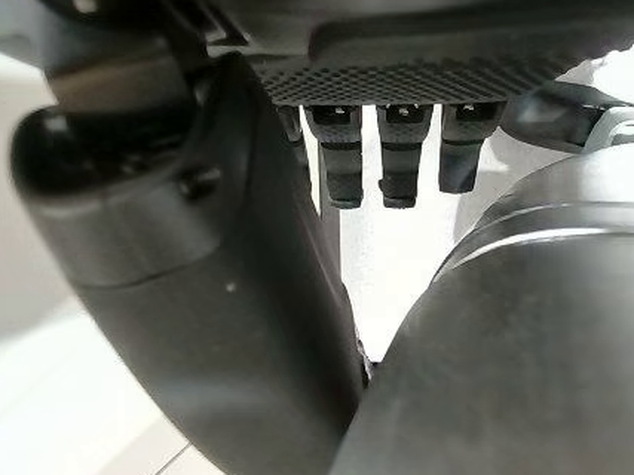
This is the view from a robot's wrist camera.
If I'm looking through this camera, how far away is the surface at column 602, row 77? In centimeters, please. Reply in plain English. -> The camera is separated from the surface at column 602, row 77 by 56.2 cm.
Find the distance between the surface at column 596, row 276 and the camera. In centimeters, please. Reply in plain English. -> Looking through the camera, the surface at column 596, row 276 is about 8.8 cm away.
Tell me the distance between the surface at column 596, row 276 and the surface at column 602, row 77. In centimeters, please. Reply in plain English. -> The direct distance between the surface at column 596, row 276 and the surface at column 602, row 77 works out to 60.0 cm.
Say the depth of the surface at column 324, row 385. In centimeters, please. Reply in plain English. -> The distance from the camera to the surface at column 324, row 385 comes out to 6.9 cm.
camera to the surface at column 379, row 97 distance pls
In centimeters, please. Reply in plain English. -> In camera coordinates, the surface at column 379, row 97 has a depth of 8.4 cm.
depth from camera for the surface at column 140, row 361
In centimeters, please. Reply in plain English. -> The picture puts the surface at column 140, row 361 at a depth of 6.4 cm.
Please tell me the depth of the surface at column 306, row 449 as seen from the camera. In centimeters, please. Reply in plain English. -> The picture puts the surface at column 306, row 449 at a depth of 7.4 cm.
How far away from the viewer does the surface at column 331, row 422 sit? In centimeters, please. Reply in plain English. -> The distance from the camera to the surface at column 331, row 422 comes out to 7.3 cm.
